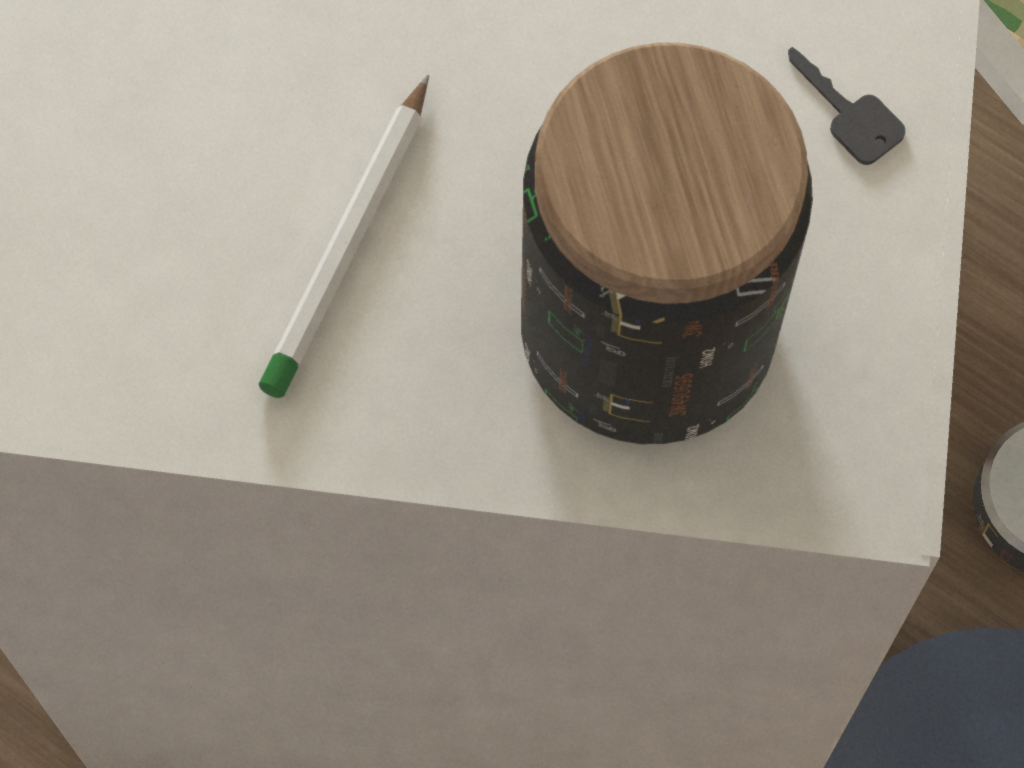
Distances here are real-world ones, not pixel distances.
What's the straight distance from pixel x=817, y=721 over to pixel x=850, y=733? Answer: 305 millimeters
Pixel x=674, y=516 to the pencil @ x=343, y=245, how far? Answer: 148 millimeters
Give the 3D distance separating the key @ x=854, y=116 and the jar @ x=661, y=240. Answer: 186 millimeters
The jar @ x=661, y=240 closer than the pencil @ x=343, y=245? Answer: Yep
